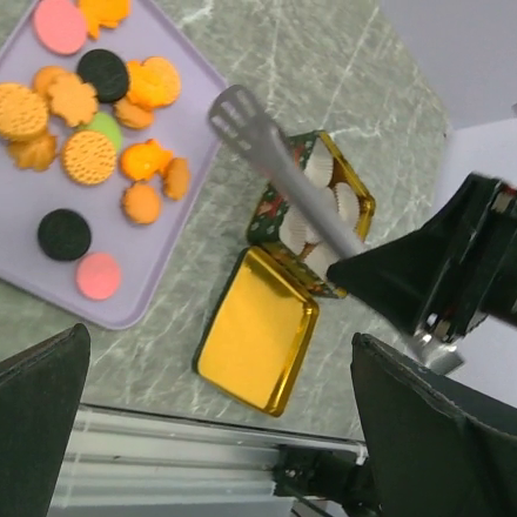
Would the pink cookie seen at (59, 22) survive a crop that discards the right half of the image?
yes
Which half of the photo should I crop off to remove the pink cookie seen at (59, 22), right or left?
left
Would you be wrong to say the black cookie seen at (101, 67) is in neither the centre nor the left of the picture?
yes
